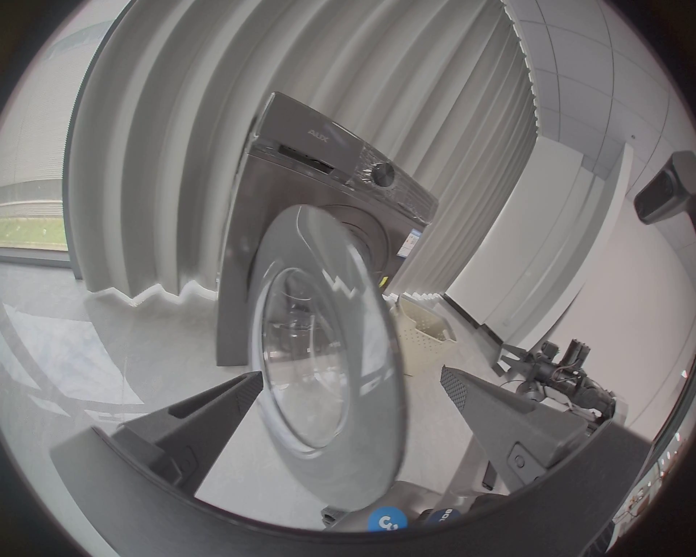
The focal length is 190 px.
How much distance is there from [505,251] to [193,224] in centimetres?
302.8

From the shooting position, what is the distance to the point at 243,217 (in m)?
0.343

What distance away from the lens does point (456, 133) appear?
0.903 meters

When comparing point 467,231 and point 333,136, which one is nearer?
point 333,136

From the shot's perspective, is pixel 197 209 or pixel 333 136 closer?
pixel 333 136

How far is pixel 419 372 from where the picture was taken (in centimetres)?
99.4

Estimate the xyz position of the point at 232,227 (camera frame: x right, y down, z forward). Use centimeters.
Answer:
(-23.4, -10.5, 34.3)

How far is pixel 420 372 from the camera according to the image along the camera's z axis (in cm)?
99.6

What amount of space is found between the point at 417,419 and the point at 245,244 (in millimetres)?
1050

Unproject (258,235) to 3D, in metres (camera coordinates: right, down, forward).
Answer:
(-0.193, -0.094, 0.382)

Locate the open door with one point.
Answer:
(326, 347)

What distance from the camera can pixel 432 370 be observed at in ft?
3.769

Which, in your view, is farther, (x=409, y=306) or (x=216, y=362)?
(x=409, y=306)

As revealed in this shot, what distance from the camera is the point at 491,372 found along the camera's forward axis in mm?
1485

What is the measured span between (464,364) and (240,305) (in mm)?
1748

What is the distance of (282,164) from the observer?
1.034ft

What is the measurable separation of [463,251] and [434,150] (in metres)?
1.435

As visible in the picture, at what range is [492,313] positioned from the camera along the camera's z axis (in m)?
2.230
